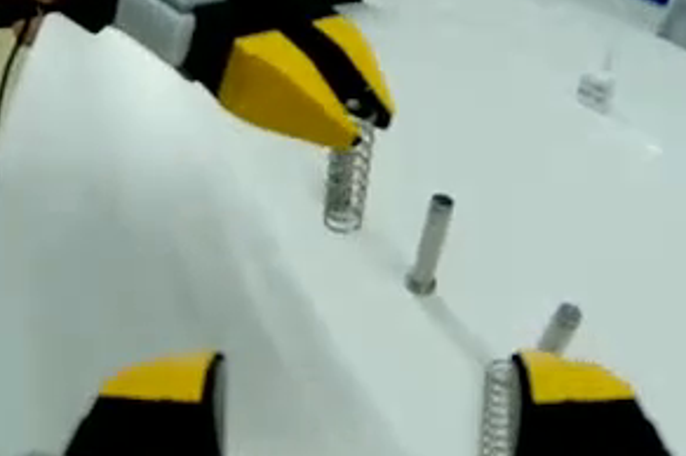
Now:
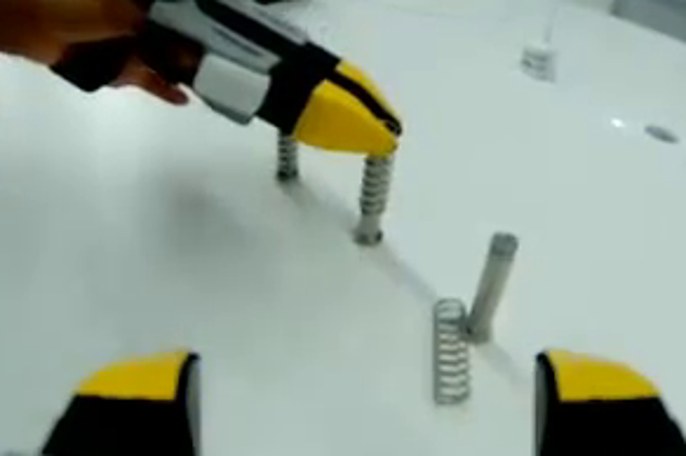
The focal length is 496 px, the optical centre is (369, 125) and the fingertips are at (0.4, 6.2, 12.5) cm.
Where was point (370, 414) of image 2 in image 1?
out of view
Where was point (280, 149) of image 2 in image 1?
[332, 171]
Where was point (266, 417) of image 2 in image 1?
out of view
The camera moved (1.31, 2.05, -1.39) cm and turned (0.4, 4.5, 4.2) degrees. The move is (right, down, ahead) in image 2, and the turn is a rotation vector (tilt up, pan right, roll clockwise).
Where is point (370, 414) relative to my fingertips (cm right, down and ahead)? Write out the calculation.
Same point in image 1: out of view, so can't triangulate
Depth by eye ≈ 17.3 cm
Right of the camera ≈ 0.0 cm
Down from the camera ≈ 11.5 cm
From the fingertips = (right, down, depth) − fingertips = (0.0, 11.5, 17.3) − (0.4, 6.2, 12.5) = (-0.4, 5.3, 4.8) cm
Between the fingers? no
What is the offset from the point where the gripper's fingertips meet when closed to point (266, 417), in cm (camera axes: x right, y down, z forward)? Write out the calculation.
Same point in image 1: out of view, so can't triangulate
Depth by eye ≈ 16.6 cm
Right of the camera ≈ -4.0 cm
Down from the camera ≈ 11.3 cm
From the fingertips = (right, down, depth) − fingertips = (-4.0, 11.3, 16.6) − (0.4, 6.2, 12.5) = (-4.4, 5.1, 4.1) cm
Between the fingers? no
